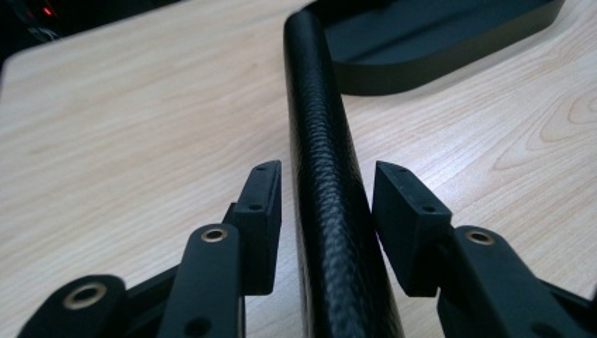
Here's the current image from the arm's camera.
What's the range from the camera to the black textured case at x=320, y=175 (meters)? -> The black textured case at x=320, y=175 sits about 0.098 m away.
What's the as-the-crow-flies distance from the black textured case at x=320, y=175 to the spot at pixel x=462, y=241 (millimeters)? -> Straight line: 44 mm.
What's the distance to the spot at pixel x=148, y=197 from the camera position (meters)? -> That's 0.213 m.
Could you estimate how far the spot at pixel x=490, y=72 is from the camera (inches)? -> The depth is 10.4 in.
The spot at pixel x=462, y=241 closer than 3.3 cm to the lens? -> Nope.
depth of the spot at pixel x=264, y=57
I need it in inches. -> 12.6 in.
